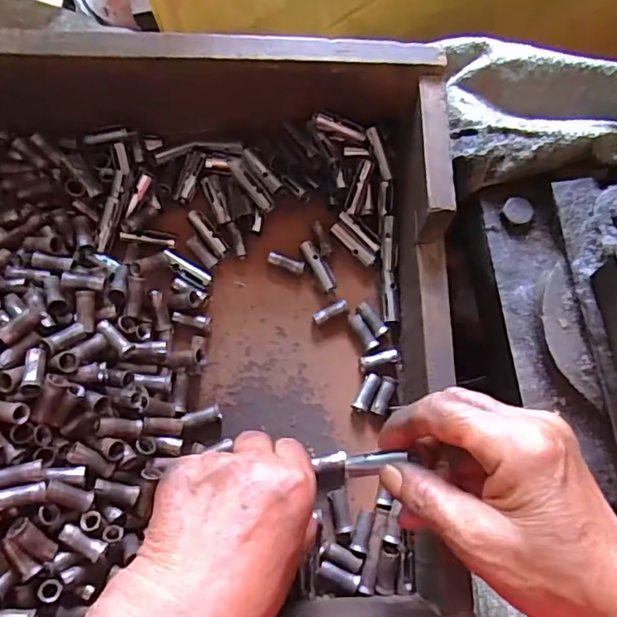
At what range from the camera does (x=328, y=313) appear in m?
0.365

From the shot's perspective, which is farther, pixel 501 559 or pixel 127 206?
pixel 127 206

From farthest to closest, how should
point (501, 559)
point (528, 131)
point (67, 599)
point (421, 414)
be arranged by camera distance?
point (528, 131) → point (67, 599) → point (421, 414) → point (501, 559)

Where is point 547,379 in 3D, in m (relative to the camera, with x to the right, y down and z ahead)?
(0.144, 0.042, 0.334)

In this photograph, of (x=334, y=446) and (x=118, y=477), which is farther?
(x=334, y=446)

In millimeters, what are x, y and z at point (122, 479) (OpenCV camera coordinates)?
(-105, 97, 316)

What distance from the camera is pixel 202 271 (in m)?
0.365

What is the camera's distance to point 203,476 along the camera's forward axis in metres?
0.269

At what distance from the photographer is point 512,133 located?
1.151 feet

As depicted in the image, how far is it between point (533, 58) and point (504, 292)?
15.3 cm

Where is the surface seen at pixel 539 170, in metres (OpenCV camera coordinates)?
(0.144, -0.086, 0.347)

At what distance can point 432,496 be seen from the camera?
249 mm

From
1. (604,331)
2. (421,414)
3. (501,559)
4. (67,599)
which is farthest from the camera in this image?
(604,331)

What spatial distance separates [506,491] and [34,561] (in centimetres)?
23.2

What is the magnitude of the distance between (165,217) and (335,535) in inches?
9.21

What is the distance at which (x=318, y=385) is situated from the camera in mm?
366

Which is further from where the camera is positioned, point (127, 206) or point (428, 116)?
point (127, 206)

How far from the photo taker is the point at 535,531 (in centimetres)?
21.9

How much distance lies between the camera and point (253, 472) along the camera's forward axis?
0.879ft

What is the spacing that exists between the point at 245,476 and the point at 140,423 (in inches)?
3.44

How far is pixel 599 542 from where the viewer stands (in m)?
0.219

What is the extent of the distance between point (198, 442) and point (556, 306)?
233 mm
